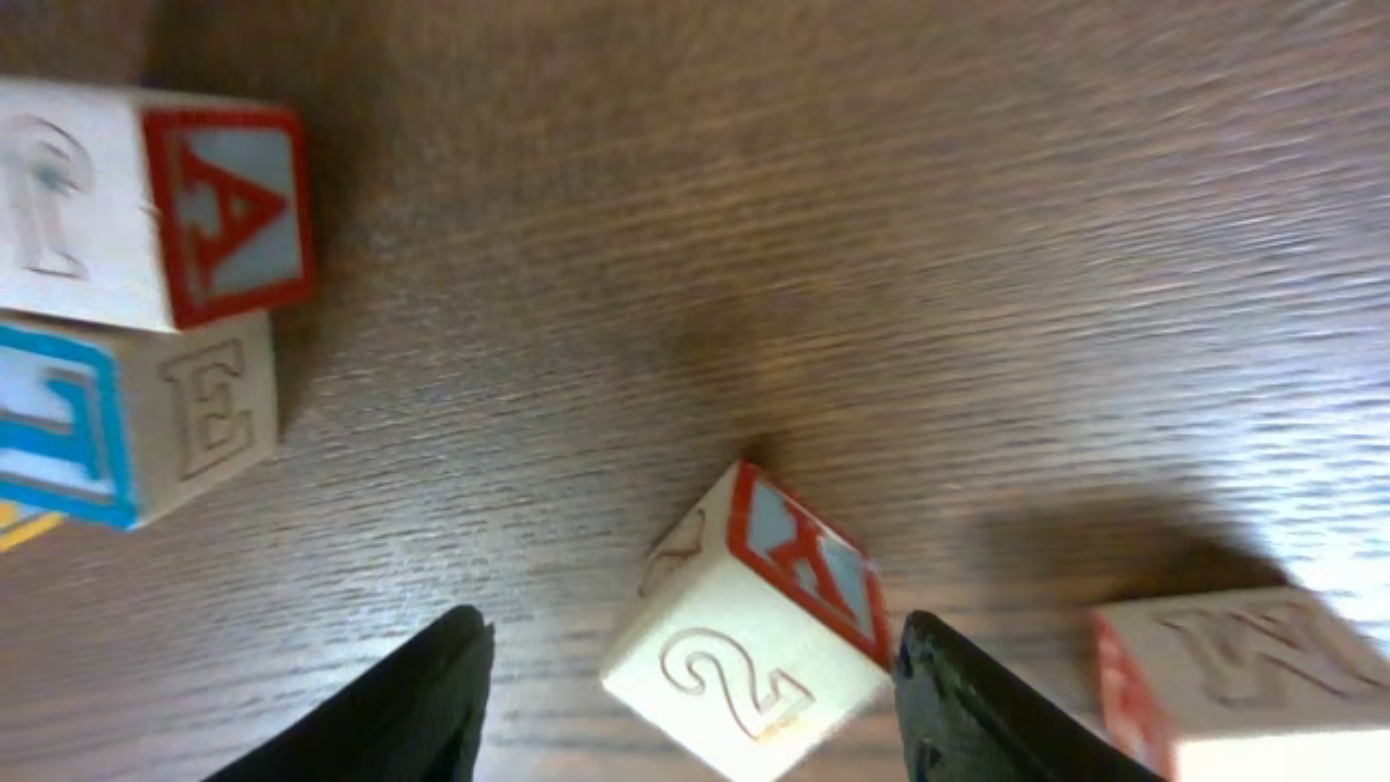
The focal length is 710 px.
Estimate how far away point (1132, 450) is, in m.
0.109
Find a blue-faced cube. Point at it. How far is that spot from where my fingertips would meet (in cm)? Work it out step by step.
Where the fingertips would meet: at (687, 647), depth ≈ 9.5 cm
Blue-faced cube: at (137, 411), depth ≈ 10.3 cm
Forward = object depth - fingertip depth = 10.3 - 9.5 = 0.8 cm
Right of the fingertips ≈ -8.1 cm
Down from the fingertips ≈ -3.1 cm
Total distance = sqrt(forward^2 + right^2 + down^2) = sqrt(0.8^2 + (-8.1)^2 + (-3.1)^2) = 8.7 cm
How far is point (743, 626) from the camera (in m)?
0.094
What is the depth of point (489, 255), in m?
0.117
